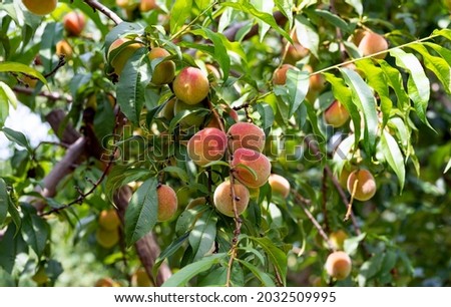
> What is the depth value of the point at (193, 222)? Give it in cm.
about 139.4 cm
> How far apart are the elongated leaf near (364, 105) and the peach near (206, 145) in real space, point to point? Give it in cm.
about 22.4 cm
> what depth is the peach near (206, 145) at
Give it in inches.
about 54.4 in
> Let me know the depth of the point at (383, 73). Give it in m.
about 1.438 m
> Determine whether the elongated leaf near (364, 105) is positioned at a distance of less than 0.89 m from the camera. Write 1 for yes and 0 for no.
0
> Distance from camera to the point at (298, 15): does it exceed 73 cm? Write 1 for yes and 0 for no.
1
